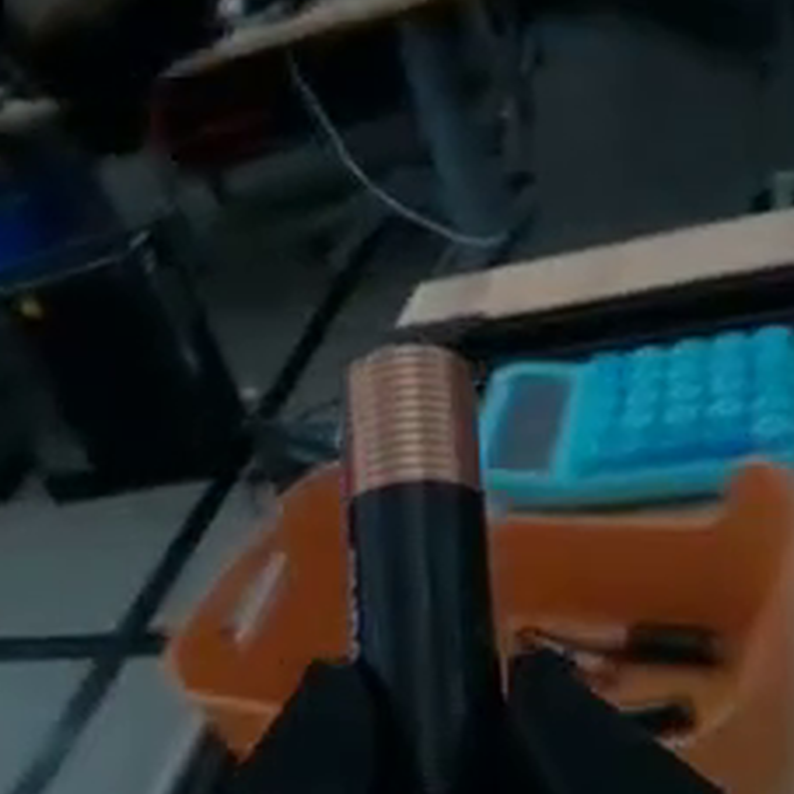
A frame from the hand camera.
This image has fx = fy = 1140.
(1) For a two-finger grasp, how wide is the copper-topped battery @ column 410, row 400 (m)? Answer in JSON.
Solution: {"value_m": 0.013}
(2) How far into the scene is the copper-topped battery @ column 410, row 400, counting from the camera (m)? Answer in JSON.
Solution: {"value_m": 0.117}
